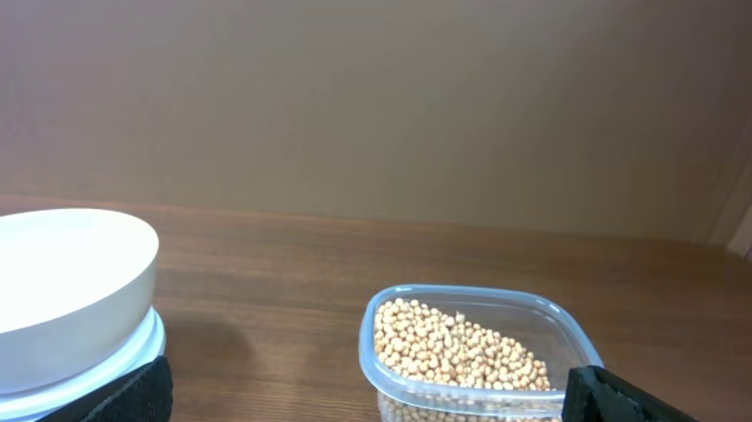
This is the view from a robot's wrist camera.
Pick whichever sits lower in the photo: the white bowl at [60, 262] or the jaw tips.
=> the jaw tips
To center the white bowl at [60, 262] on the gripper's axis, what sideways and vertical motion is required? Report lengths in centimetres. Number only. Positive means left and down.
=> [26.8, 9.8]
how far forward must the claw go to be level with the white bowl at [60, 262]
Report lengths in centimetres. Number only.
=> 23.4
